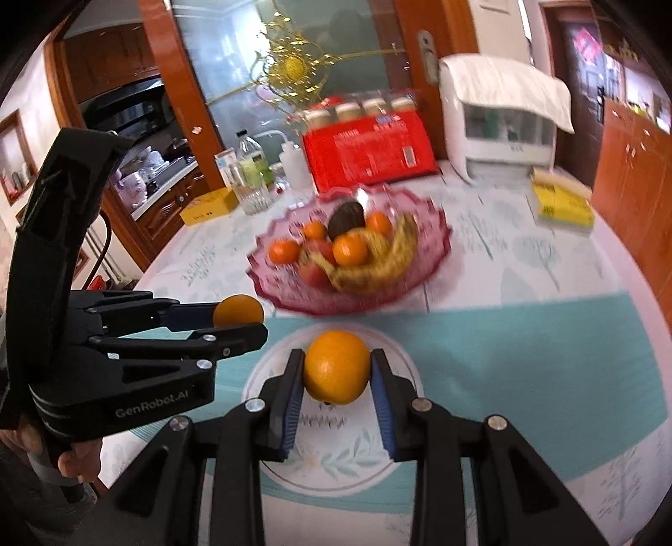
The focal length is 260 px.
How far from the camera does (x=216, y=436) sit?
2.60 inches

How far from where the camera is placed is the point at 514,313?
0.867ft

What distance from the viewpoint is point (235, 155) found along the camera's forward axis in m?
0.680

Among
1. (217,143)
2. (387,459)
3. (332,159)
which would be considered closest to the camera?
(387,459)

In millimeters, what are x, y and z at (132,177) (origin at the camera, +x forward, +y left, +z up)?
(1075, 1243, 678)

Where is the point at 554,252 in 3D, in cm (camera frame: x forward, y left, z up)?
(30.5, -35.7, 6.0)

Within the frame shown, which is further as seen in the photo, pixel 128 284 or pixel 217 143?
pixel 128 284

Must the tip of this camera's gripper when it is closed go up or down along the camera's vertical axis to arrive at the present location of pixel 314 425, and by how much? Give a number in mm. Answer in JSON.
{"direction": "down", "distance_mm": 103}

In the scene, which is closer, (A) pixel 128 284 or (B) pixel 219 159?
(B) pixel 219 159

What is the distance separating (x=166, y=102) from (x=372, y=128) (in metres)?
2.368

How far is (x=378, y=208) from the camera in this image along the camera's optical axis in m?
0.409

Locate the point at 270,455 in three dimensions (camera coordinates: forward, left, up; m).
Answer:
(0.066, 0.021, -0.052)

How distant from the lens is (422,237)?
33.9 cm

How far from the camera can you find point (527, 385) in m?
0.203

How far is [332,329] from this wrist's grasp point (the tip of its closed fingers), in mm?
188

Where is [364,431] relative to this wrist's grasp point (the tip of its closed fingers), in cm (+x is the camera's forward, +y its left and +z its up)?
(9.3, -2.6, -10.3)

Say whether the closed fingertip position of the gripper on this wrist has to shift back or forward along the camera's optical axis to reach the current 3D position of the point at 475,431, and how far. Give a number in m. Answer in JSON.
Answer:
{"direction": "back", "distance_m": 0.063}

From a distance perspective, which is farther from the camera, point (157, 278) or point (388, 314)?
point (157, 278)

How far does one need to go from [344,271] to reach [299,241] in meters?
0.137

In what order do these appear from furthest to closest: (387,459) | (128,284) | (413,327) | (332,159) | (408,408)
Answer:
(128,284)
(332,159)
(413,327)
(387,459)
(408,408)

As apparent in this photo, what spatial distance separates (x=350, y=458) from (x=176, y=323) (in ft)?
0.632

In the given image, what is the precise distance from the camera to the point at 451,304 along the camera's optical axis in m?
0.298

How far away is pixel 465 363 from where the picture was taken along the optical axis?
243 millimetres

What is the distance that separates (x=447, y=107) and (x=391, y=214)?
30.8 centimetres

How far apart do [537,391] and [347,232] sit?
321 millimetres

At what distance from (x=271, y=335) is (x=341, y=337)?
237 millimetres

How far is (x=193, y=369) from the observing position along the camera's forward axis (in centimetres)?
8.9
